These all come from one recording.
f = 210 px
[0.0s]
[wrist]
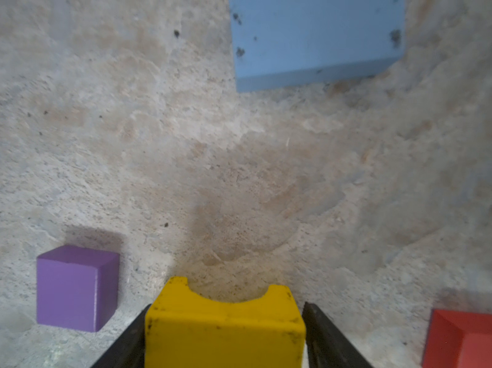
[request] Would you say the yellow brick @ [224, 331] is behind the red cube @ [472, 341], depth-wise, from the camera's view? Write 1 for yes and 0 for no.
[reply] 0
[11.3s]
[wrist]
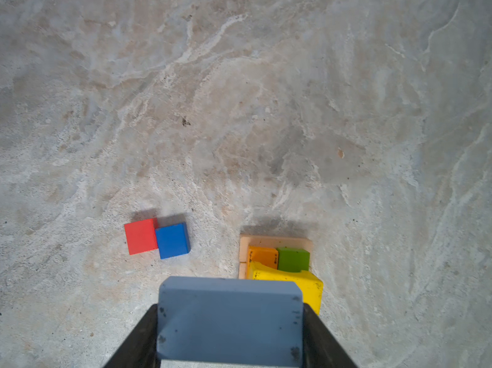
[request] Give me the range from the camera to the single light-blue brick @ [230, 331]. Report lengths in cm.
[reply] approximately 8.1 centimeters
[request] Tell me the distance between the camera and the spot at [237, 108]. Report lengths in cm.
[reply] approximately 23.7 centimeters
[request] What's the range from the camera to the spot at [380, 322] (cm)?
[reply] approximately 23.2 centimeters
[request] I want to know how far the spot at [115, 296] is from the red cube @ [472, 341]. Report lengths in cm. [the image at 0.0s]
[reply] approximately 15.9 centimeters
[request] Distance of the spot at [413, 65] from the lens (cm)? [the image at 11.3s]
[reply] approximately 26.2 centimeters
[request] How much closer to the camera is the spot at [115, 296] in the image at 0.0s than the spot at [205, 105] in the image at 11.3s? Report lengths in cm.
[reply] 13.9 centimeters
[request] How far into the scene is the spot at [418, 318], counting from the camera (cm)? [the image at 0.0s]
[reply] approximately 10.3 centimeters
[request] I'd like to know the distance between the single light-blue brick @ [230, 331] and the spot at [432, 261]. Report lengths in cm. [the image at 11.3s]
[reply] approximately 27.1 centimeters
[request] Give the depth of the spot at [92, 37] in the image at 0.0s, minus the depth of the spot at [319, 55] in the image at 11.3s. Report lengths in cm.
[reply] -16.1 centimeters
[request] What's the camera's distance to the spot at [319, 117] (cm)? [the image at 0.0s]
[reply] approximately 9.6 centimeters
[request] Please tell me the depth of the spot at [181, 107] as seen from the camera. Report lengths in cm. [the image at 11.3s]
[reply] approximately 23.1 centimeters
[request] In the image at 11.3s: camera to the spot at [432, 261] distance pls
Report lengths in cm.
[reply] approximately 24.4 centimeters
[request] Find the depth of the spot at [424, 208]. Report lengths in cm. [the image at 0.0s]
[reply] approximately 10.0 centimeters
